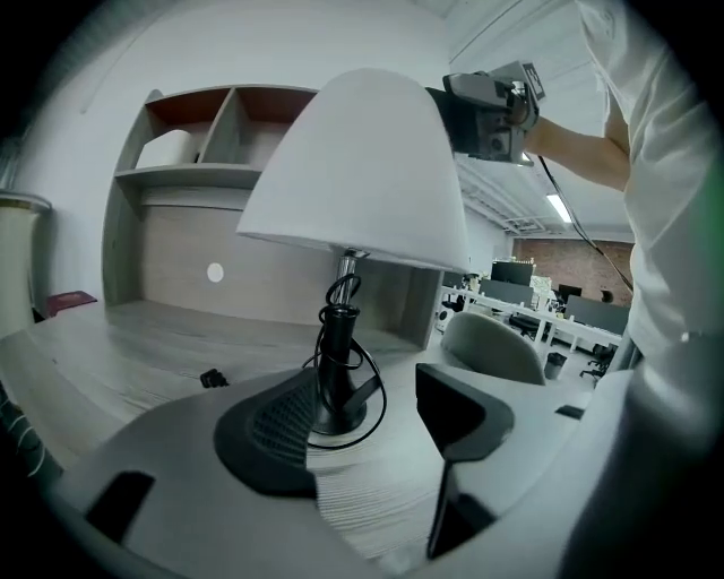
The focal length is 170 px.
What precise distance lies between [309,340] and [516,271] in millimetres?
2442

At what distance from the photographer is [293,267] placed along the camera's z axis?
0.41 m

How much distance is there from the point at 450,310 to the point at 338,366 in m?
2.82

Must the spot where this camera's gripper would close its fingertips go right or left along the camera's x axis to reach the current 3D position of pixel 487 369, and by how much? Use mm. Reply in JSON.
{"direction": "right", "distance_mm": 267}

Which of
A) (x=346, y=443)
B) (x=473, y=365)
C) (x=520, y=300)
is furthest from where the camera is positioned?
(x=520, y=300)

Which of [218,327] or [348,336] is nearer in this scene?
[348,336]

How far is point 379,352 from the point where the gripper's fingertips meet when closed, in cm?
28.2

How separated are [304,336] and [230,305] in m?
0.21

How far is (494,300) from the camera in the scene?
1.85m

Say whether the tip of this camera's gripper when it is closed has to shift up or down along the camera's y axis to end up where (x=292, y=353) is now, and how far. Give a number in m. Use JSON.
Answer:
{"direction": "down", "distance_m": 0.075}

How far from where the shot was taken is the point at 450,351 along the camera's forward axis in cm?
42.0

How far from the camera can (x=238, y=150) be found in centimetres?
30.9

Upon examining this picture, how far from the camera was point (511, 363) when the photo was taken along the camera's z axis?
260 millimetres

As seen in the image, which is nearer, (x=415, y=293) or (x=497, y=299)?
(x=415, y=293)

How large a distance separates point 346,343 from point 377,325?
33.7 centimetres

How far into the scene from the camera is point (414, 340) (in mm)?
453

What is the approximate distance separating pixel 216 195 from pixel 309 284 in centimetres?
33.4

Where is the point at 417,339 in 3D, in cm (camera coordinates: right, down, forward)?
(15.0, 14.6, 44.5)

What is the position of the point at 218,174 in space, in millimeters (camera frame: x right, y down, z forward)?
(-290, -226, 245)

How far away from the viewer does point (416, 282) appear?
1.623ft

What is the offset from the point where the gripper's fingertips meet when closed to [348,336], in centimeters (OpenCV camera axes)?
(-2.3, -0.1, 6.4)

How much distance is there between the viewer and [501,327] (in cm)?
29.4

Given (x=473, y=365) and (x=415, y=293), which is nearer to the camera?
(x=473, y=365)

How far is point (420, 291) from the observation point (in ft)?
1.57

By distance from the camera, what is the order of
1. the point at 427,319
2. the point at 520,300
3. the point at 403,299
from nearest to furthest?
the point at 427,319, the point at 403,299, the point at 520,300

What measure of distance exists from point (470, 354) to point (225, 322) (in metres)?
0.59

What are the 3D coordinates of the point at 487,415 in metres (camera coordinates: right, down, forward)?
(0.037, 0.039, 0.037)
